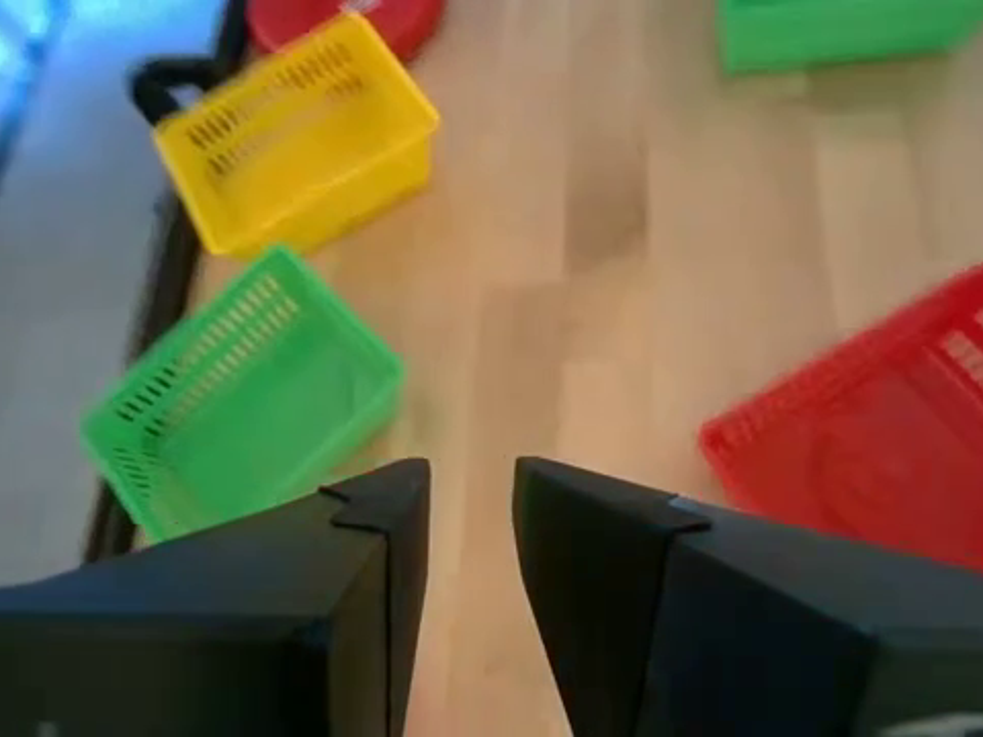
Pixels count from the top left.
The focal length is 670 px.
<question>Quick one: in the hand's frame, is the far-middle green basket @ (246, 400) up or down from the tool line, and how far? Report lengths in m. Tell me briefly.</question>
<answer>Go 0.101 meters down.</answer>
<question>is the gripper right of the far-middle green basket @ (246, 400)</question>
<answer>Yep</answer>
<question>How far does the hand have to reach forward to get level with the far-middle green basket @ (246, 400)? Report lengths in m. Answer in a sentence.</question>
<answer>The far-middle green basket @ (246, 400) lies ahead of the gripper tips, along the gripper axis, by 0.290 meters.</answer>
